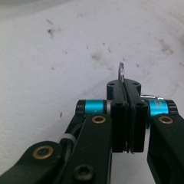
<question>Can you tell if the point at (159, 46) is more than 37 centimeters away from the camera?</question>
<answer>No.</answer>
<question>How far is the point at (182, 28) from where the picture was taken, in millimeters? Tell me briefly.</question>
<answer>The point at (182, 28) lies at roughly 188 millimeters from the camera.</answer>
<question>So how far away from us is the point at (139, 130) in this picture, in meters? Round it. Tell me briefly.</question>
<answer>In this image, the depth of the point at (139, 130) is roughly 0.08 meters.</answer>
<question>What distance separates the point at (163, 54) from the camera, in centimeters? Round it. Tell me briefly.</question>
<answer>In camera coordinates, the point at (163, 54) has a depth of 16 centimeters.</answer>
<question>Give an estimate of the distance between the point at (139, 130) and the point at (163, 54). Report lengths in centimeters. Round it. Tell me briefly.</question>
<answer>The Euclidean distance from the point at (139, 130) to the point at (163, 54) measures 11 centimeters.</answer>
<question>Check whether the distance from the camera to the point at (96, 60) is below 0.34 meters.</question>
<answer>Yes.</answer>
